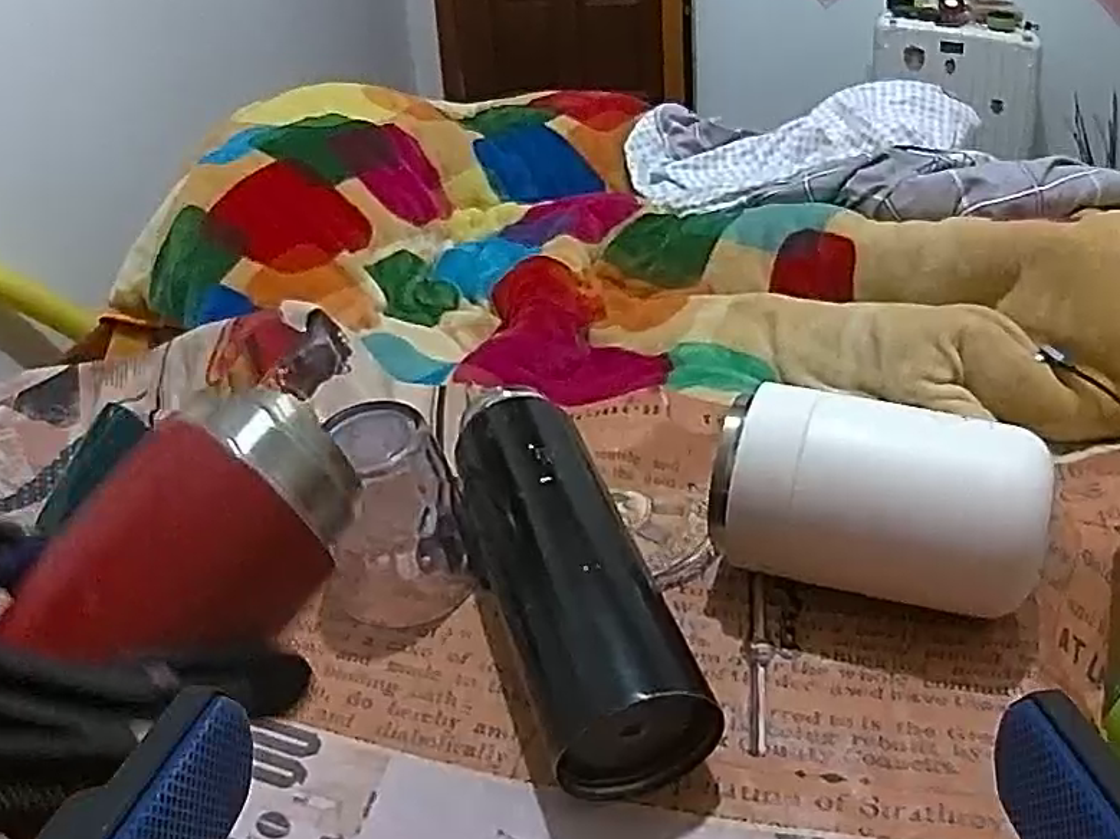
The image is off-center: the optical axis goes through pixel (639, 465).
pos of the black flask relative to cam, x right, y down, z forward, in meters (-0.010, 0.052, 0.317)
